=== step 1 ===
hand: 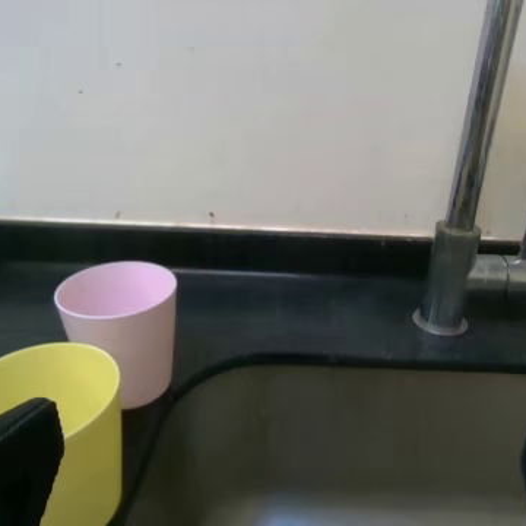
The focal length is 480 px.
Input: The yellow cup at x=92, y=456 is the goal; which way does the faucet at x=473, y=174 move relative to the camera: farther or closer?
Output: Closer
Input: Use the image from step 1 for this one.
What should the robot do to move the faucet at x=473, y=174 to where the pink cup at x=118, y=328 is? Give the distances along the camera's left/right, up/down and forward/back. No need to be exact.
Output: 0.24 m left, 0.11 m down, 0.08 m back
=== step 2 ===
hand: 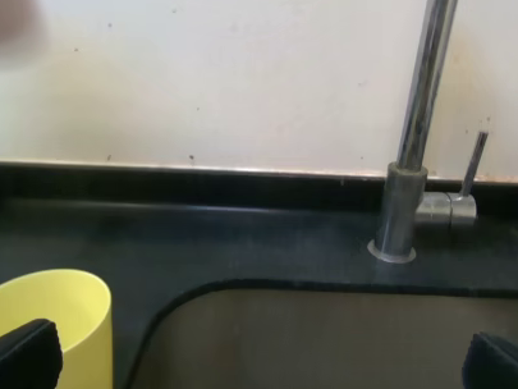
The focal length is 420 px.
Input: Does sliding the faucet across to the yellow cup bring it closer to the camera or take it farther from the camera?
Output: Closer
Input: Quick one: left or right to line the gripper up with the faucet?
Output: Right
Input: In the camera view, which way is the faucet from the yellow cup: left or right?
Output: Right
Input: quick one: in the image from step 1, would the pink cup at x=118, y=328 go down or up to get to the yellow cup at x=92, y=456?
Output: Down
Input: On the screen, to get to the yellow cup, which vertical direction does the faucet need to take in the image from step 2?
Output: Down
